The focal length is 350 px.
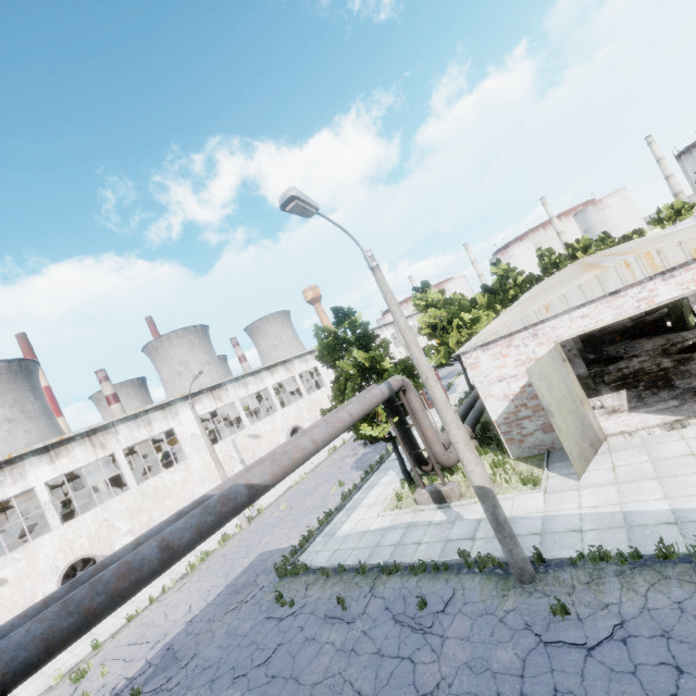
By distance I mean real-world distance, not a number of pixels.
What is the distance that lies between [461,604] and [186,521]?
7.06 m

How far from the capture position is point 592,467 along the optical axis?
458 inches

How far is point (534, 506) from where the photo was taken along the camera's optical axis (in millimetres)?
10984

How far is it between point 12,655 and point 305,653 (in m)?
7.66

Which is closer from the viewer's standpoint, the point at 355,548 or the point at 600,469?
the point at 600,469

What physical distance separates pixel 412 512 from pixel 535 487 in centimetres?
484

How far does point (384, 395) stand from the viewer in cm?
1252

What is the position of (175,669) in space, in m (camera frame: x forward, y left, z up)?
(11.51, 5.70, -10.63)

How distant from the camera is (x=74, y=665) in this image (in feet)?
49.4

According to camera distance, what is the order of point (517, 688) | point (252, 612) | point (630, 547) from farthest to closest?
point (252, 612) → point (630, 547) → point (517, 688)

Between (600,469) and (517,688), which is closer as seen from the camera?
(517,688)

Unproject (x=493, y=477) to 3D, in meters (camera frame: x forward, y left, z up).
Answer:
(13.59, -5.67, -5.08)

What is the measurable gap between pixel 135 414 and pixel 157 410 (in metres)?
1.47

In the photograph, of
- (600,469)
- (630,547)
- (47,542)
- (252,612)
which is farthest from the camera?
(47,542)

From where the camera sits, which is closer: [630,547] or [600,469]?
[630,547]

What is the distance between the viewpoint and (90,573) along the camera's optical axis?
5.79 metres

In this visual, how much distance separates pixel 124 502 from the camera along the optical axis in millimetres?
21750

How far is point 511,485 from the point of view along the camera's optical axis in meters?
12.8

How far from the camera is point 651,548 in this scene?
25.4 ft

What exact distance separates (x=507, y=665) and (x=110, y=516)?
74.9ft

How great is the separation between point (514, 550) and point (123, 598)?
8081 millimetres

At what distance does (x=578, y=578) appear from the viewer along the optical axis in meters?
7.89

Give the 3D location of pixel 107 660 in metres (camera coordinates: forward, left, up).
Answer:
(14.16, 9.80, -12.72)
